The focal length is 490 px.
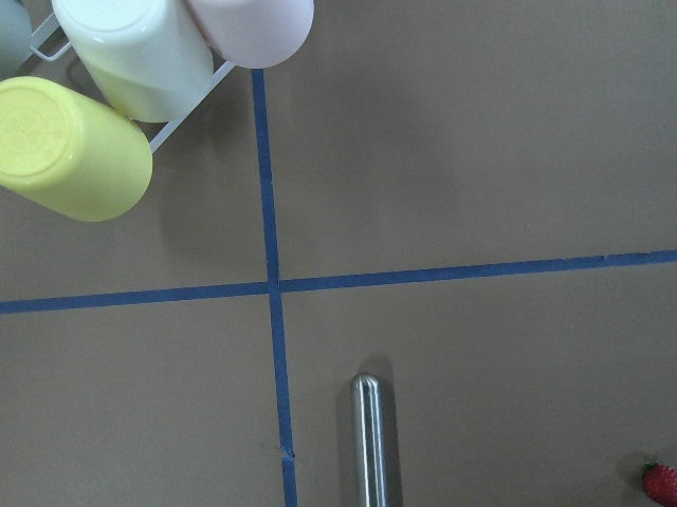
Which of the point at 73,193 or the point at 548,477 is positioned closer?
the point at 73,193

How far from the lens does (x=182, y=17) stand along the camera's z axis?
263mm

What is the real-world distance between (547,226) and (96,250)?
1.187 ft

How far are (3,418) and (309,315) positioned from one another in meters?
0.261

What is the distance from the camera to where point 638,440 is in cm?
39.3

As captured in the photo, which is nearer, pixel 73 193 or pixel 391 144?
pixel 73 193

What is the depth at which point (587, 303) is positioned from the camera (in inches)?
15.49

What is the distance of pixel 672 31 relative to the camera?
0.393 metres

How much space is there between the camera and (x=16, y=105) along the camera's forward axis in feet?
0.779

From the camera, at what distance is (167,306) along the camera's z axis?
0.395m

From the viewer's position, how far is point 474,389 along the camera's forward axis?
39.4 centimetres

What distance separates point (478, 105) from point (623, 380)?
0.820 feet

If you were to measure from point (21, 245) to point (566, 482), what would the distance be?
1.568 feet

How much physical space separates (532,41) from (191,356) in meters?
0.372

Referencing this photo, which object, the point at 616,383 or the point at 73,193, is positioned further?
the point at 616,383

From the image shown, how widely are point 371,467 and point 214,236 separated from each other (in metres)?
0.220

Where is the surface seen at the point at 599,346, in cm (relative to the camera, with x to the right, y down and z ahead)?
(20.8, 7.3, 39.3)

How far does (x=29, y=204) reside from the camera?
396 mm

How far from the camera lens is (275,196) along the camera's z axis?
15.53 inches

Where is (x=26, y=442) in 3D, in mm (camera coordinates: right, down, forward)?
(-252, 150, 395)

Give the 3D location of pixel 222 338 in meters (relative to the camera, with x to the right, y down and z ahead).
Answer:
(-0.093, 0.066, 0.395)
